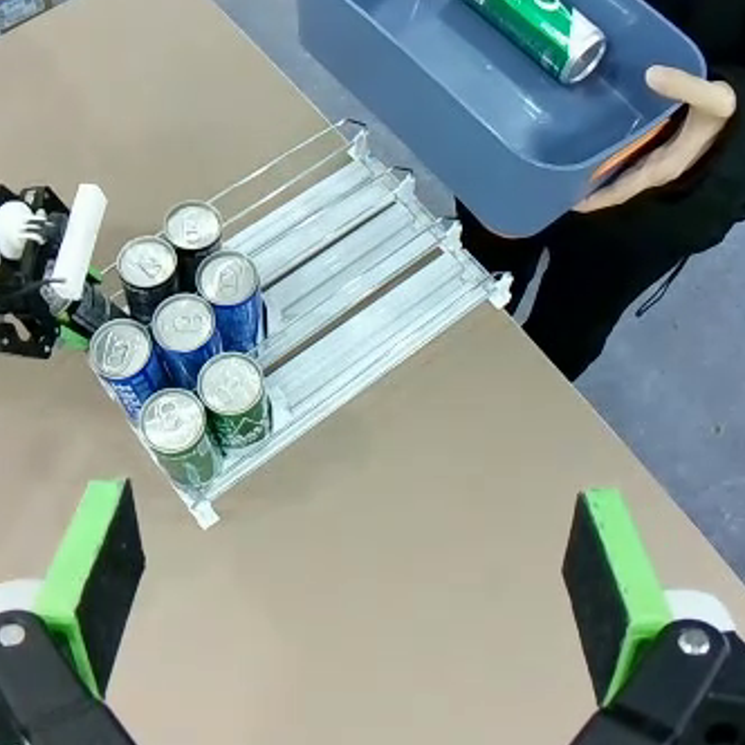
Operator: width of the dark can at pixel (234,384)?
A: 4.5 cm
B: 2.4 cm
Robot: A: 4.5 cm
